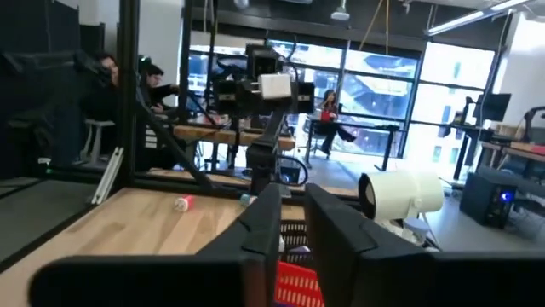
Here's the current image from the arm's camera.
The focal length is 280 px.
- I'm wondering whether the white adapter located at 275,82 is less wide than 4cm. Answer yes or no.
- No
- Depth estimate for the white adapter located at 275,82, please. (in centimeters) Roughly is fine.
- It's 44cm away.
